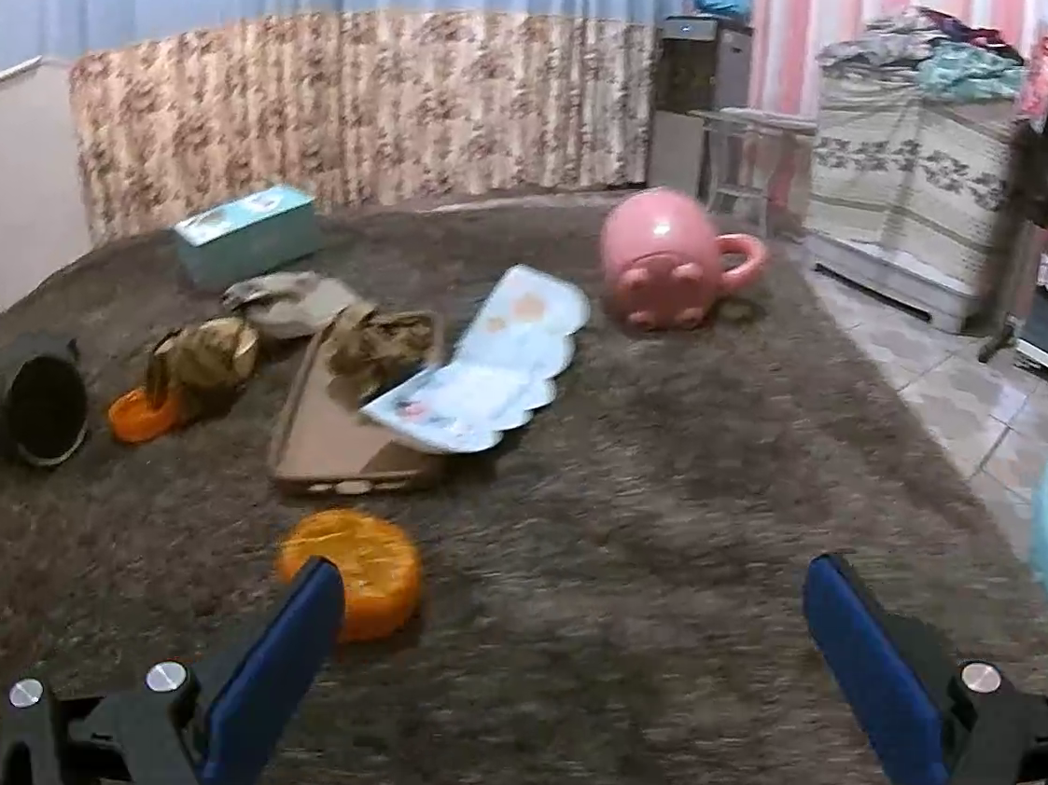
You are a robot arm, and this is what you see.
Would pushing the pink mug to the right, as seen from the camera, move it toward the pale blue wrapper?
A. yes B. no
B. no
Moving a pointer rightward across the image, is the pale blue wrapper reached after the pink mug?
A. no B. yes
A. no
